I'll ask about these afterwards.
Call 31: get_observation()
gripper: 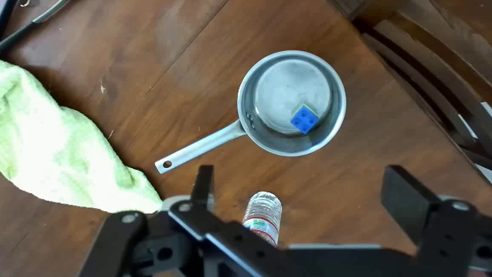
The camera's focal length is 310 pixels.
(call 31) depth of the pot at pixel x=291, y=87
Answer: 20.6 in
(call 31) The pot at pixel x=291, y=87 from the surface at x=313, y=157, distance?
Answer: 5.2 in
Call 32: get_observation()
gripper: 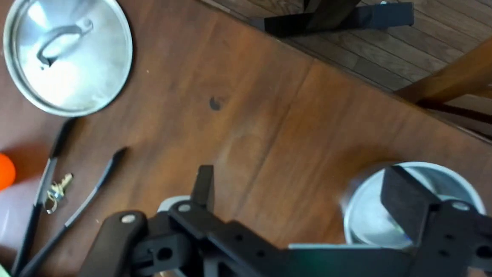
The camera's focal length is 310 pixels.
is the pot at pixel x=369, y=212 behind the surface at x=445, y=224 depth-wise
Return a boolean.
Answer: True
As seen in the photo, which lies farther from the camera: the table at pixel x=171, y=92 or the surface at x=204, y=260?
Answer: The table at pixel x=171, y=92
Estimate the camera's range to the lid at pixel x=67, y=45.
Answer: 17.6 in
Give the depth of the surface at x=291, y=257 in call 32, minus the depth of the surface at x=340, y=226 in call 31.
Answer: -20.2 in
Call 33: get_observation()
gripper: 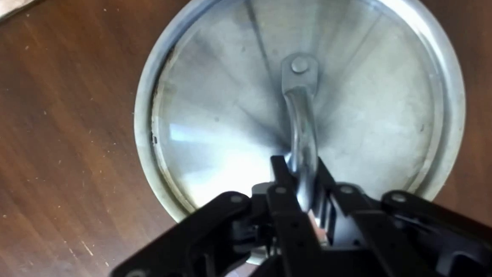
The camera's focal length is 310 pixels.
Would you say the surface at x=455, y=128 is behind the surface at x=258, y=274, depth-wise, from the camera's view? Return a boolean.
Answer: True
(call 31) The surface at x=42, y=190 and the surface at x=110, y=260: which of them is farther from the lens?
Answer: The surface at x=42, y=190
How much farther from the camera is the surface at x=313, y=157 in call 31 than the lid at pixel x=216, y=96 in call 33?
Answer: 14.9 in
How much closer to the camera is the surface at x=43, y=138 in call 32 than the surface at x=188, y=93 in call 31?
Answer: 3.9 in
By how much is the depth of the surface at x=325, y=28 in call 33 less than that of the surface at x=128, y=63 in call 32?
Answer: 10.6 in
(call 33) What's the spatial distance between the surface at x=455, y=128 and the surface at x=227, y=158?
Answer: 5.4 in
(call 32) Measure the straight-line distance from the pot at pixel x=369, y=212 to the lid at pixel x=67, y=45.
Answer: 19.2 in
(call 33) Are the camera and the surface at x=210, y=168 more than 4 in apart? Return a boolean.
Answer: True
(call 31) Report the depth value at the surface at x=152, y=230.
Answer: 4.3 in
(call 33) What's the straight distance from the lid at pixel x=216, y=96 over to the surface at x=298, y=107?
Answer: 1.9 in
